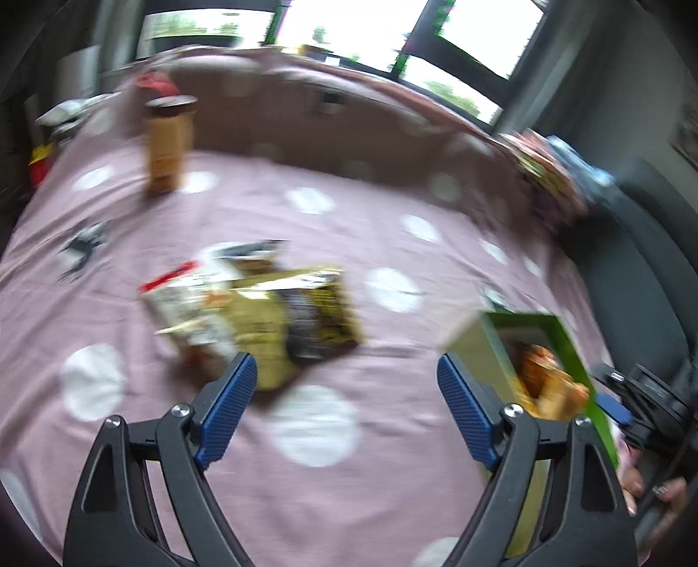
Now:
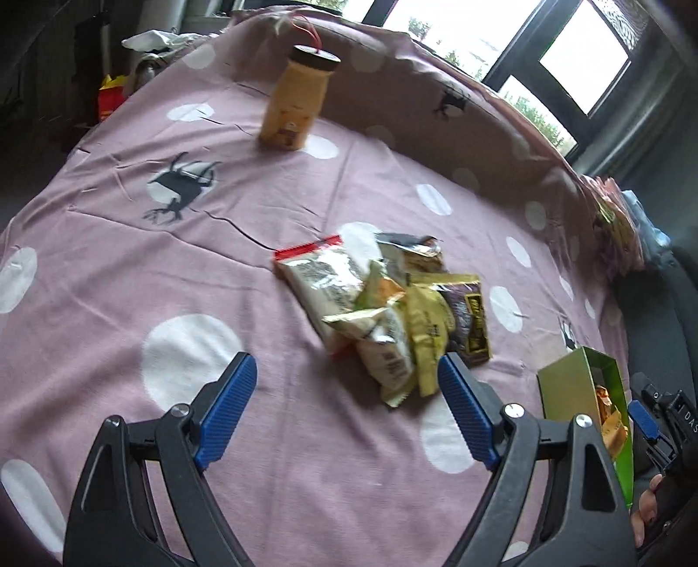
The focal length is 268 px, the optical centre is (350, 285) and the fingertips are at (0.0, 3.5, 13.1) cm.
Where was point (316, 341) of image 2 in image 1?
[170, 352]
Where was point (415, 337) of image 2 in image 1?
[238, 337]
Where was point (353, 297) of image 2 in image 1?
[194, 311]
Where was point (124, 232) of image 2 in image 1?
[46, 295]
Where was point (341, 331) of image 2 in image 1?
[178, 340]
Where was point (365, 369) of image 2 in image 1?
[203, 370]
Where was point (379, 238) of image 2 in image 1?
[220, 254]
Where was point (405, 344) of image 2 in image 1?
[233, 343]
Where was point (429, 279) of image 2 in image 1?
[255, 281]
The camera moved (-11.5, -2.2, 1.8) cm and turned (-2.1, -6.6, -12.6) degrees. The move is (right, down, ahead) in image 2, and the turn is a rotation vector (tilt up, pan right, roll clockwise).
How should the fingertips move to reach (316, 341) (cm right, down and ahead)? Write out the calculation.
Match in image 1: (170, 352)
Lens distortion: too large to triangulate
Depth ≈ 18.6 cm
Right of the camera = (x - centre x) · depth / focal length = (316 - 350) · 18.6 / 268 = -2.4 cm
Down from the camera = (y - centre y) · depth / focal length = (341 - 285) · 18.6 / 268 = 3.9 cm
Offset = (right, down, depth) - fingertips = (-2.4, 3.9, 18.6) - (0.0, 3.5, 13.1) = (-2.4, 0.4, 5.5) cm
Is that point where the fingertips would close? no
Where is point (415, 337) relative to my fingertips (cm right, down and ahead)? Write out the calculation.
Match in image 1: (238, 337)
Lens distortion: too large to triangulate
Depth ≈ 18.3 cm
Right of the camera ≈ 4.7 cm
Down from the camera ≈ 3.7 cm
Offset = (right, down, depth) - fingertips = (4.7, 3.7, 18.3) - (0.0, 3.5, 13.1) = (4.7, 0.2, 5.2) cm
Is that point where the fingertips would close? no
